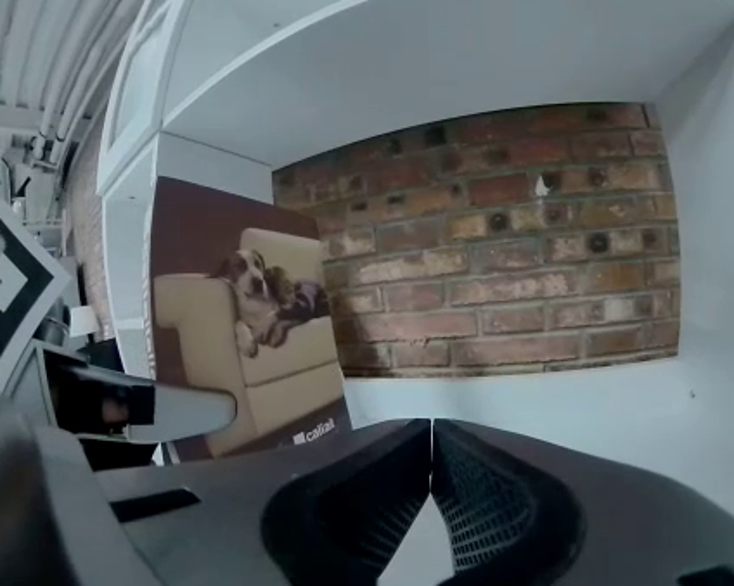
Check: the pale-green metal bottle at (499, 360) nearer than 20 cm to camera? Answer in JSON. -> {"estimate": null}
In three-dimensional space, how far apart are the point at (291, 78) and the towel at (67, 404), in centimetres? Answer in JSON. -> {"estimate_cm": null}
Range to the brick wall at (480, 237), in centimetres? Answer in JSON. -> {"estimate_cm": 41.9}
